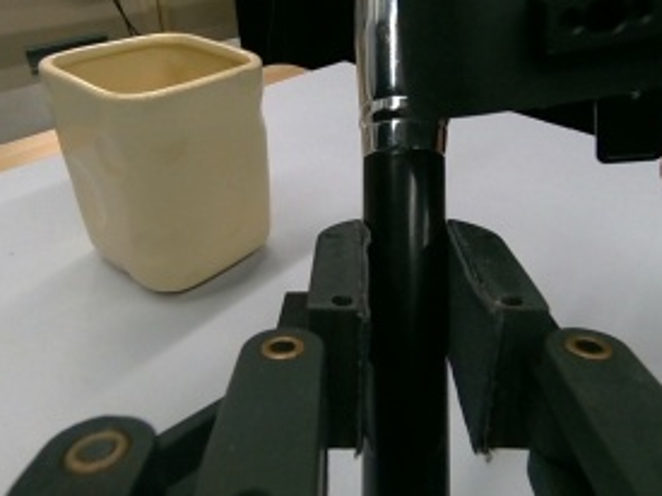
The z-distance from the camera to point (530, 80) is 8.2 cm.
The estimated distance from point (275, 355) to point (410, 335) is 2.7 cm.
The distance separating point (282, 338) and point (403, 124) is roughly 4.0 cm.
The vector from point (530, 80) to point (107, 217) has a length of 22.5 cm.
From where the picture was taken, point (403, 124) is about 8.5 cm away.
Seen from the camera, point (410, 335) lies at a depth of 8.7 cm.
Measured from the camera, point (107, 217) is 25.8 cm away.
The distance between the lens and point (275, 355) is 6.9 cm.
